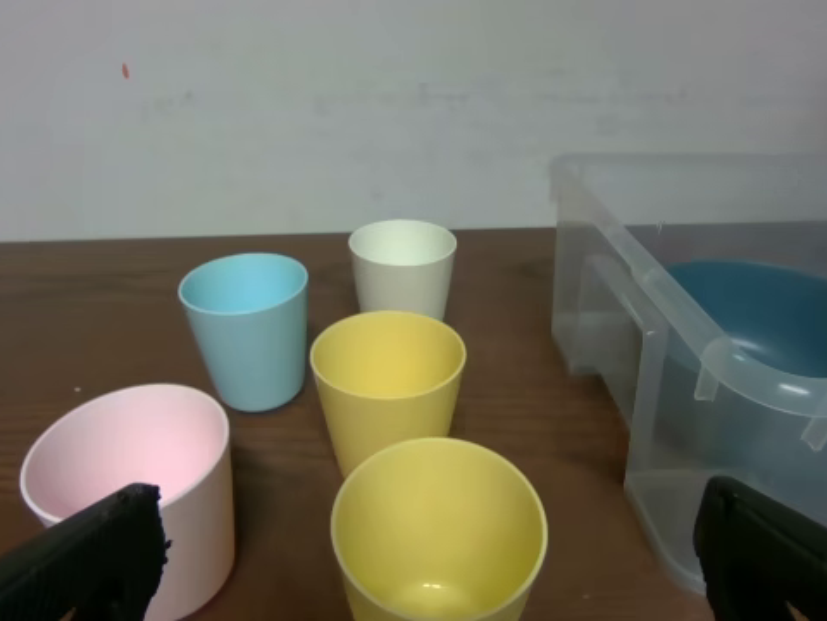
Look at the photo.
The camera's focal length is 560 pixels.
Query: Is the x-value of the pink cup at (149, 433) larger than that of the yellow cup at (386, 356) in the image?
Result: no
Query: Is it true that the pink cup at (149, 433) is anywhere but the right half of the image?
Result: yes
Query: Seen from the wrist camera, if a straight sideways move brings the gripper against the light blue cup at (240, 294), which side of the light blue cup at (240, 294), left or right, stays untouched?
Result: left
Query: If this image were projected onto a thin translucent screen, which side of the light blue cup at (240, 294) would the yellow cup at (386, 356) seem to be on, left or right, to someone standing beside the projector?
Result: right
